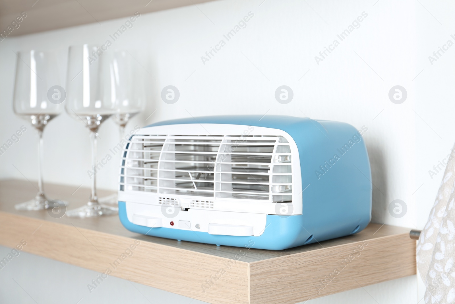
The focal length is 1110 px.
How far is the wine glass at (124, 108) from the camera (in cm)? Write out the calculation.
Opposite edges: (127, 52), (115, 207)
True size ≈ 21.1 cm
Apparent size = √((127 - 115)² + (207 - 52)²) = 155 px
Distance from the camera = focal length × true size / apparent size = 1110 × 21.1 / 155 = 151.1 cm
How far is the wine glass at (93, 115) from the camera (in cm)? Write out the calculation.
Opposite edges: (90, 45), (92, 217)
True size ≈ 22.8 cm
Apparent size = √((92 - 90)² + (217 - 45)²) = 172 px
Distance from the camera = focal length × true size / apparent size = 1110 × 22.8 / 172 = 147.1 cm
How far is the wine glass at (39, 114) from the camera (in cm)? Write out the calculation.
Opposite edges: (38, 51), (38, 209)
True size ≈ 21.9 cm
Apparent size = 209 - 51 = 158 px
Distance from the camera = focal length × true size / apparent size = 1110 × 21.9 / 158 = 153.9 cm
